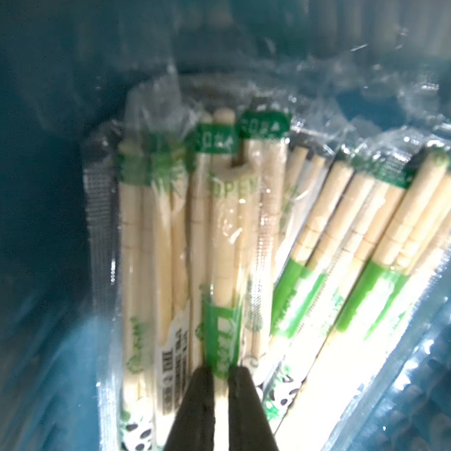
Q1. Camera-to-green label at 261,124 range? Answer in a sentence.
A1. As far as I can tell, the green label at 261,124 is 6.3 centimetres from the camera.

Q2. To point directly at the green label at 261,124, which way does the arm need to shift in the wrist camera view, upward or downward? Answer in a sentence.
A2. In the wrist camera frame, the gripper points at the green label at 261,124 by going up.

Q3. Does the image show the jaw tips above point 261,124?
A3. No.

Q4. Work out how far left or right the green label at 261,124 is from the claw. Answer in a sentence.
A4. The left-right offset of the green label at 261,124 with respect to the end effector is 0.9 centimetres to the right.

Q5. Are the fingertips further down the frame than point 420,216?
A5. Yes.

